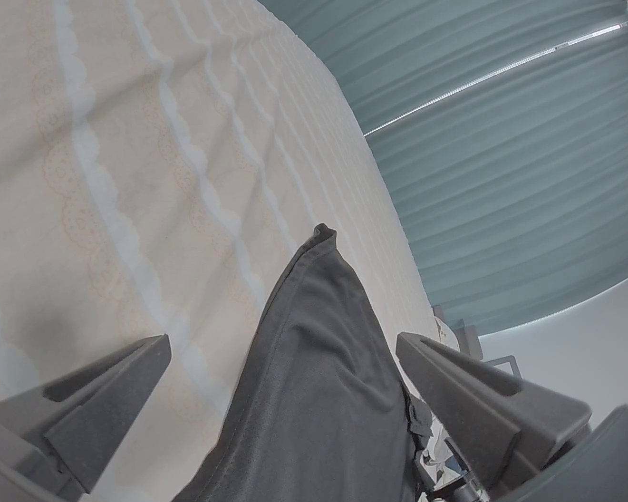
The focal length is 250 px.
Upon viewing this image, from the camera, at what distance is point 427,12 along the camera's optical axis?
1024 millimetres

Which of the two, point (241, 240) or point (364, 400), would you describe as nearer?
point (241, 240)

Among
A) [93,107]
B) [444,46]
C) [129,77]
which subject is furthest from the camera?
[444,46]

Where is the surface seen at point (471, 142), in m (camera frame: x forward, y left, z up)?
(1.283, -0.974, 0.616)

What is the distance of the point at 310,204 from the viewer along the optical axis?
311mm

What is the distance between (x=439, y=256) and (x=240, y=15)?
169.9 cm

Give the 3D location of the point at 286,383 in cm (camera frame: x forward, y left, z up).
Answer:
(17.9, 1.9, -10.2)

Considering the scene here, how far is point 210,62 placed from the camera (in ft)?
0.642

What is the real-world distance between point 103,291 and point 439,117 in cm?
168.5

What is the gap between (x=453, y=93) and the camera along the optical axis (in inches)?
47.29

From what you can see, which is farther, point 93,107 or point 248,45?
point 248,45

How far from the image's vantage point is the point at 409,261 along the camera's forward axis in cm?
110.6

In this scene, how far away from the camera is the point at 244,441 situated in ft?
0.420

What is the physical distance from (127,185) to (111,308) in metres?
0.067

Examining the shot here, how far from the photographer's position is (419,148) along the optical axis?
1402 mm

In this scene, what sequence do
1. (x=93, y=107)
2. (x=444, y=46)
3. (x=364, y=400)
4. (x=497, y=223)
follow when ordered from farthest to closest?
(x=497, y=223) → (x=444, y=46) → (x=364, y=400) → (x=93, y=107)

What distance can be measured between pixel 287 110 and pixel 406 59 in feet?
4.617

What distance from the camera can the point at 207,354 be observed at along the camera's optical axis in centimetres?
13.1

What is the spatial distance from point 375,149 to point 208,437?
5.357 feet

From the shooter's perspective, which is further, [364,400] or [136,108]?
[364,400]

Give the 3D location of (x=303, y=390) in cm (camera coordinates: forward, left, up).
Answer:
(19.4, 0.7, -11.6)

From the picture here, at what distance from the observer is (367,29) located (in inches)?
46.47

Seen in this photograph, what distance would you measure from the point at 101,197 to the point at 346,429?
296mm
